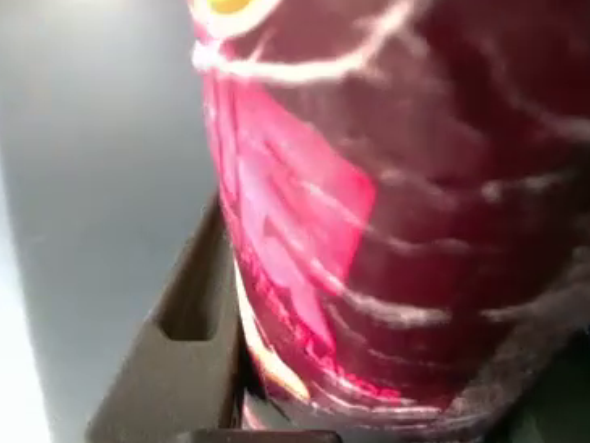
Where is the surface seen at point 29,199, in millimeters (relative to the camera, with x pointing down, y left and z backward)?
(-9, 109, -225)

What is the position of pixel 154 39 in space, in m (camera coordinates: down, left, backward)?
(-0.096, 0.074, -0.281)

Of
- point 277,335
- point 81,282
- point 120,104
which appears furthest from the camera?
point 120,104

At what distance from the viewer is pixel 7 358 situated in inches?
7.44

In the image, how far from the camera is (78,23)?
0.946ft

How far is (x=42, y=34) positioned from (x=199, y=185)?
0.137 metres

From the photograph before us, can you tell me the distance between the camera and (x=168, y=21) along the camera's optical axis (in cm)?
28.9

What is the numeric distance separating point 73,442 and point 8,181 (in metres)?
0.116

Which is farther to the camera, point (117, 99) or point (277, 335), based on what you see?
point (117, 99)

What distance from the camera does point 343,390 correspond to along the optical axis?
0.070 metres

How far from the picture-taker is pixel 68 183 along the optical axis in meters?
0.229

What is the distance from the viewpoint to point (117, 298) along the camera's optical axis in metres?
0.201

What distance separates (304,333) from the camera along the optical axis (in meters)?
0.064

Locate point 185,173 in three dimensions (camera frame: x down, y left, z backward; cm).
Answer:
(-2.1, 4.7, -23.2)

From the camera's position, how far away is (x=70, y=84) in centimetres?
26.2

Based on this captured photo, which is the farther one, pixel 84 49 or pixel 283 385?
pixel 84 49

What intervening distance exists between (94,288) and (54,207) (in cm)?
4.4

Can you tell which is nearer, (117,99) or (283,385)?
(283,385)

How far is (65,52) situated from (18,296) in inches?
5.43

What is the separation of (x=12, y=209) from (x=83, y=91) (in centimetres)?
7.1

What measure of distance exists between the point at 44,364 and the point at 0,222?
67 millimetres

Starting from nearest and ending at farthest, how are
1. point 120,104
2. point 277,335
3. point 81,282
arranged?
point 277,335, point 81,282, point 120,104

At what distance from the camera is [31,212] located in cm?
22.1
